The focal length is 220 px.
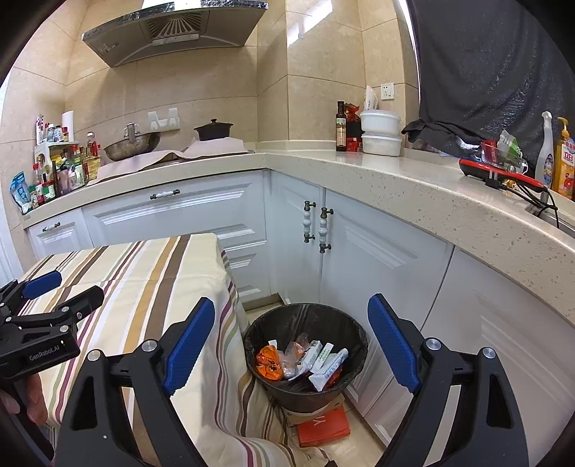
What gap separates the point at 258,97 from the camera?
114.1cm

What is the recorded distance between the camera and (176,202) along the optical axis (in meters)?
0.74

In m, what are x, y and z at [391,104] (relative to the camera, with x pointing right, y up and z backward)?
(0.474, 0.642, -0.808)

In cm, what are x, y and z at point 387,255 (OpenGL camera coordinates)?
(17.4, -2.5, -36.9)

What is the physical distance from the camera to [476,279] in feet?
0.68

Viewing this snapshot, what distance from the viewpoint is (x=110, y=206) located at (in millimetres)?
625

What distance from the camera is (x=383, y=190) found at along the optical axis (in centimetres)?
30.7

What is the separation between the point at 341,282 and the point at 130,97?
1.48 meters

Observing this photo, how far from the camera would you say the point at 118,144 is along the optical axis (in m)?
0.69

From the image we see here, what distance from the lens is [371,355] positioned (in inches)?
17.67

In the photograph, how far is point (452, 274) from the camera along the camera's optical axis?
0.801ft

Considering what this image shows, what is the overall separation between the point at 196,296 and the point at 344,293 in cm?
35.1

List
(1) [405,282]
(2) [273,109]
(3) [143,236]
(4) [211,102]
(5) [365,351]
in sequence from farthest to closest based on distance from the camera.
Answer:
(4) [211,102]
(2) [273,109]
(3) [143,236]
(5) [365,351]
(1) [405,282]

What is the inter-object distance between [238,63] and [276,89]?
47.8 centimetres

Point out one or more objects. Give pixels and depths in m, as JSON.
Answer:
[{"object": "orange box", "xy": [323, 426], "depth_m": 0.505}, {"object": "beige counter", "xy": [395, 180], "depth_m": 0.278}, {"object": "orange wrapper", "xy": [268, 363], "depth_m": 0.442}, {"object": "black-lined trash bin", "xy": [306, 320], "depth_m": 0.550}, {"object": "wok", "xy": [131, 146], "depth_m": 0.711}]

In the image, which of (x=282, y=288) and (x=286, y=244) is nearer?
(x=286, y=244)

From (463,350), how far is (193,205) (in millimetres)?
889

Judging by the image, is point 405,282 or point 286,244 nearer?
point 405,282
